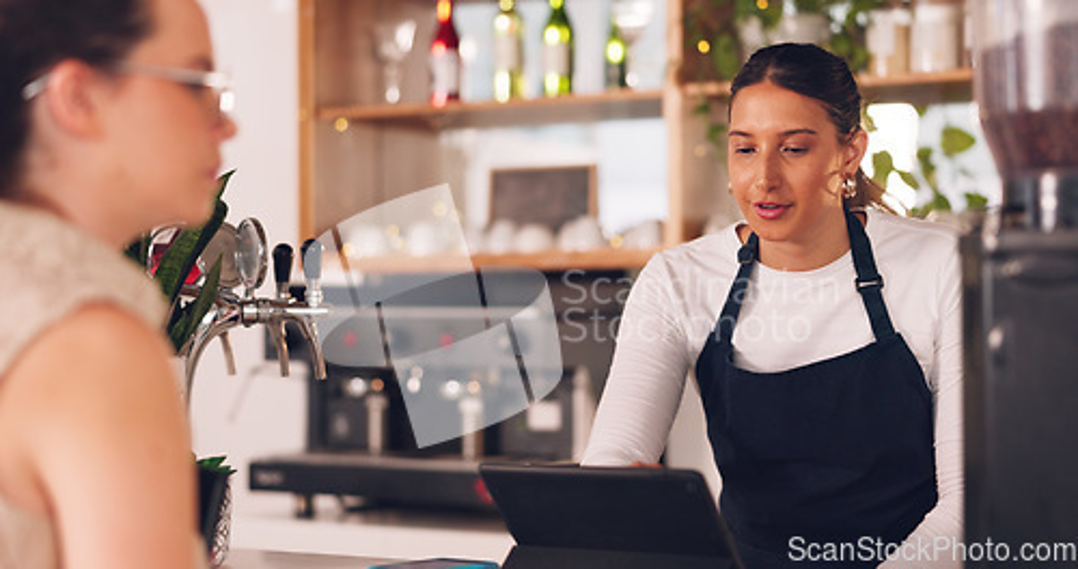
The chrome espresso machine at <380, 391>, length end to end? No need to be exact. 0.9 m
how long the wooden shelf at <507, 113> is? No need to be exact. 0.8 m
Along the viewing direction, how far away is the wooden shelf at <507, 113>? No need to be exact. 4.7 m
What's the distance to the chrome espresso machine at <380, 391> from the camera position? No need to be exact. 4.4 m
